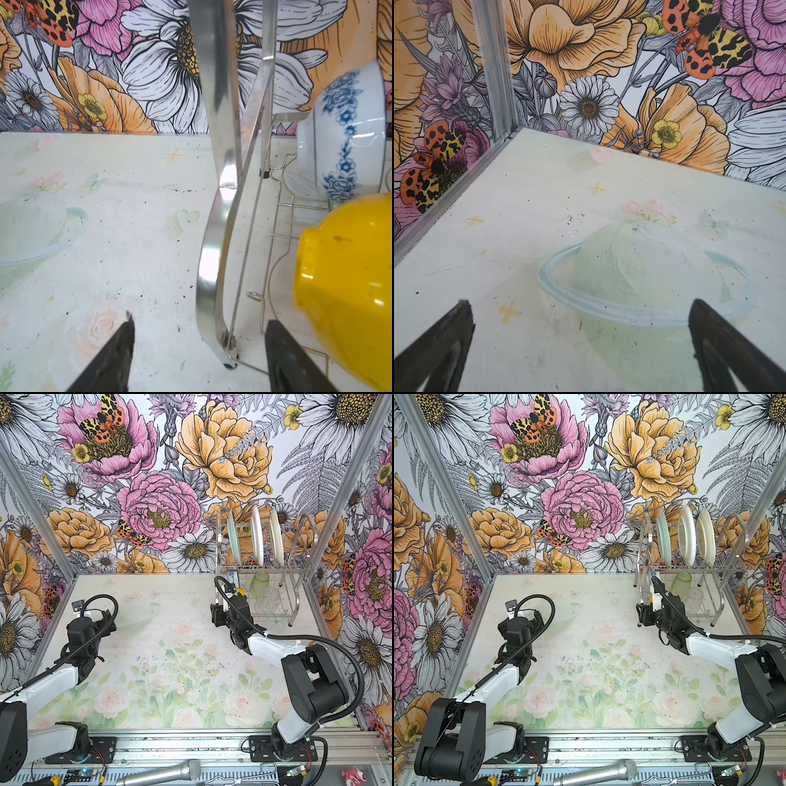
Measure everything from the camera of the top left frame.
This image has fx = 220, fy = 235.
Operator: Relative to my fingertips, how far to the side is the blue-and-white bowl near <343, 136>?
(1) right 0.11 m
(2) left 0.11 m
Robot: 1
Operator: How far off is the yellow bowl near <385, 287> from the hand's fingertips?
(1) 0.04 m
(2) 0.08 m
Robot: 2
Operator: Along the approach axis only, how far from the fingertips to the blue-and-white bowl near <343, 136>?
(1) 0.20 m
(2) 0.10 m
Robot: 2
